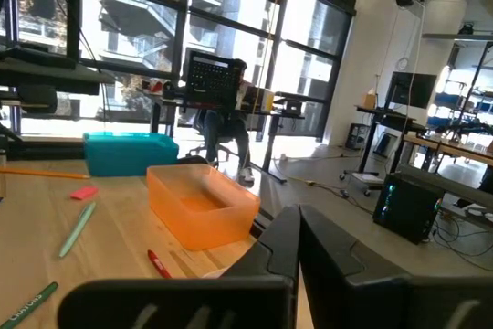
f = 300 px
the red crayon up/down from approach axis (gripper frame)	20 cm down.
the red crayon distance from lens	37 cm.
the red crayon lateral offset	15 cm left.
